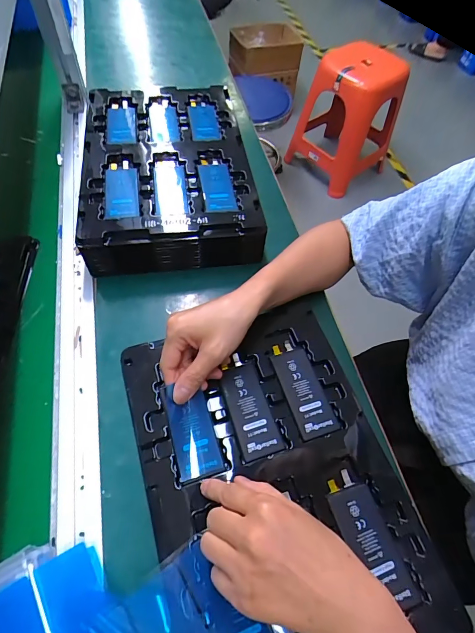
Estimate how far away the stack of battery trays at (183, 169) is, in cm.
53.9
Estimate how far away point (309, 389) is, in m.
0.380
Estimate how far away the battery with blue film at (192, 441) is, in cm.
35.1
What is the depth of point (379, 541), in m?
0.311
